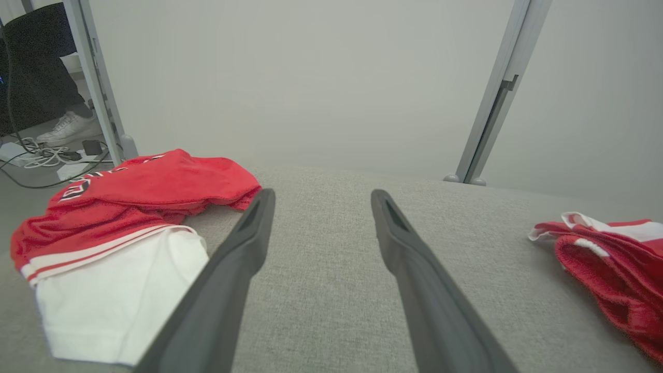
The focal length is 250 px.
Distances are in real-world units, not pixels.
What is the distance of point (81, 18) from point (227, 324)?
107.7 centimetres

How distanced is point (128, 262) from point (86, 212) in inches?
2.33

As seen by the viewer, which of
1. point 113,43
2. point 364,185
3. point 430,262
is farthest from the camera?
point 113,43

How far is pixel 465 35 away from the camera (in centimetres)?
51.9

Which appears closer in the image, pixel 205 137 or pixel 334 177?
pixel 334 177

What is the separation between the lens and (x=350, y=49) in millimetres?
558

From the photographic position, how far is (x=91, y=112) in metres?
1.238

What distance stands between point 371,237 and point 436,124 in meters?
0.462

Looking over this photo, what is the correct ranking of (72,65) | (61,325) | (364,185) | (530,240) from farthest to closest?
(72,65), (364,185), (530,240), (61,325)

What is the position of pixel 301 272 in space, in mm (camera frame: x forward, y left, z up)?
(210, 27, -76)

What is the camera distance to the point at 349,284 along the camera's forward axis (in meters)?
0.203

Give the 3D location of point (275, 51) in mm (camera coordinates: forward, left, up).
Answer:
(577, 134, 298)

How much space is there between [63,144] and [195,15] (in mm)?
1139

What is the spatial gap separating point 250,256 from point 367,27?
1.906 ft

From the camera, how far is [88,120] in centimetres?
122.2

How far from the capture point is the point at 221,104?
65.5 cm

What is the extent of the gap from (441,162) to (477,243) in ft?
1.447

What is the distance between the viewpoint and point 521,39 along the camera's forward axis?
1.683ft

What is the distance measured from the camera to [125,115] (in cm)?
70.8

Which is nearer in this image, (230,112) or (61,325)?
(61,325)

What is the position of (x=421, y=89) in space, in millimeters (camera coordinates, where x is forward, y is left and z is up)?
(581, -203, 210)

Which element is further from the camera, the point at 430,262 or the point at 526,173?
the point at 526,173

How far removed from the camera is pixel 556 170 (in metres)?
0.631
